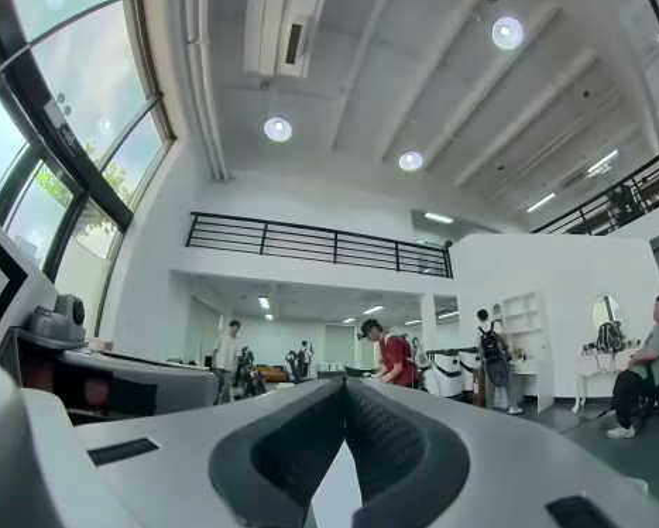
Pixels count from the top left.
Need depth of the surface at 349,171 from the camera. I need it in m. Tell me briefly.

The distance between the lens and the surface at 349,171 is 5.442 m.

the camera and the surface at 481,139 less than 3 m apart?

no

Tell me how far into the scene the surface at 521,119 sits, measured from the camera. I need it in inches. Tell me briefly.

The camera is separated from the surface at 521,119 by 137.6 in.

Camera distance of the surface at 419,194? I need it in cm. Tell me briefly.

The range from the camera to the surface at 419,194 is 569.9 cm.

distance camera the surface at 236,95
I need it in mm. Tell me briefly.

The surface at 236,95 lies at roughly 3887 mm from the camera.

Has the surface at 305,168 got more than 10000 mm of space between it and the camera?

no

